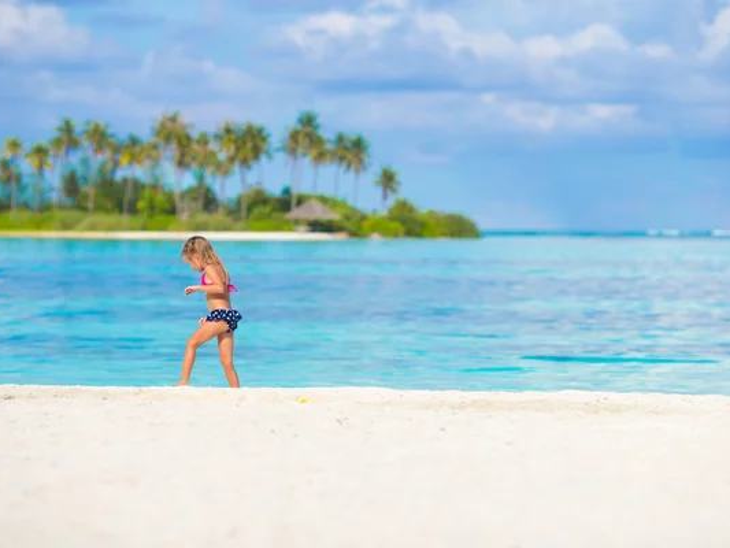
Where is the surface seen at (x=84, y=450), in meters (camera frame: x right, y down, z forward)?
(-1.91, 1.20, 7.91)

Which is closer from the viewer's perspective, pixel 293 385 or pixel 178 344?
pixel 293 385

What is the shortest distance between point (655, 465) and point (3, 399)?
605 cm

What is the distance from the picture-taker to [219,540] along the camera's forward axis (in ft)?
19.7

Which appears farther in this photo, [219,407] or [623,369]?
[623,369]

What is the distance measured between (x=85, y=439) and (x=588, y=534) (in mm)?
3846

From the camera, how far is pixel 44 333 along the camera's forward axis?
24147mm

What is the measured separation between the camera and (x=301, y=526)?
620 cm

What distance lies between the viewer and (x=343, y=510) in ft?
21.3

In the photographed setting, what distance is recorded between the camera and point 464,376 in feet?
57.8

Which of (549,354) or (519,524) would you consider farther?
(549,354)

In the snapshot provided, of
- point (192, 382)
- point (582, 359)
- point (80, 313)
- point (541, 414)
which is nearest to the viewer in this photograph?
point (541, 414)

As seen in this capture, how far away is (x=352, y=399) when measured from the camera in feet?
35.8

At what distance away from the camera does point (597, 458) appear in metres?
7.78

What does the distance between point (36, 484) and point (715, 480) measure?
164 inches

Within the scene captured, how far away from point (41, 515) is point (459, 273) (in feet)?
169

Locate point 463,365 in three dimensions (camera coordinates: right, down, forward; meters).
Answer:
(1.63, 1.51, 19.11)

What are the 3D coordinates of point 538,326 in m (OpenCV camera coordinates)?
(4.02, 1.22, 26.68)

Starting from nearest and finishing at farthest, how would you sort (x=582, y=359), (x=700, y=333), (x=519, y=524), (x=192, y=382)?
(x=519, y=524), (x=192, y=382), (x=582, y=359), (x=700, y=333)

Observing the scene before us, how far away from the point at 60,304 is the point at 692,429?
26344mm

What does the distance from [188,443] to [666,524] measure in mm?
3457

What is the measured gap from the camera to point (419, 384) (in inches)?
655

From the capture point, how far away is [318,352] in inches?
830
